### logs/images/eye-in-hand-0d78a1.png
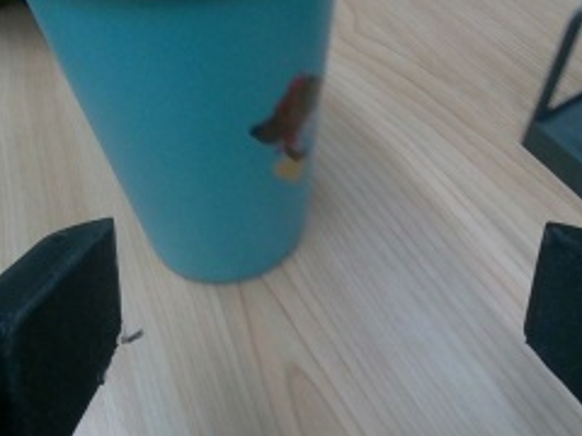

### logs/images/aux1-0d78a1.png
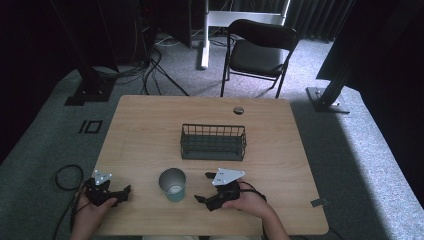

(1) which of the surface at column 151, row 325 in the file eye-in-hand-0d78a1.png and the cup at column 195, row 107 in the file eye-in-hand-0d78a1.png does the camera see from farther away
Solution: It would be the surface at column 151, row 325 in the file eye-in-hand-0d78a1.png.
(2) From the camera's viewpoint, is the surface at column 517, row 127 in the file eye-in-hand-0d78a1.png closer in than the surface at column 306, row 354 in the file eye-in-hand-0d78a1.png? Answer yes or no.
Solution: no
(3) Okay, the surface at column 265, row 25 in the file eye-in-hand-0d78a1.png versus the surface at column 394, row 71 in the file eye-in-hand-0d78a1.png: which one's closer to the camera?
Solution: The surface at column 265, row 25 in the file eye-in-hand-0d78a1.png.
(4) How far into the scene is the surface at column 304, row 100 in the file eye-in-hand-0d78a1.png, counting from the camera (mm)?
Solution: Roughly 140 millimeters.
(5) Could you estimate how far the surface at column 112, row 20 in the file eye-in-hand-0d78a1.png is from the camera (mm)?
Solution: 105 millimeters or so.
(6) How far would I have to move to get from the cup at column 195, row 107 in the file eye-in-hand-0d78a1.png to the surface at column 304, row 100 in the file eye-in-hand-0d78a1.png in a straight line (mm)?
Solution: Roughly 31 millimeters.
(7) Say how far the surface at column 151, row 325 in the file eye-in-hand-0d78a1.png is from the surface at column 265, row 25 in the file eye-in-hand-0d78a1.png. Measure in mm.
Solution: Close to 109 millimeters.
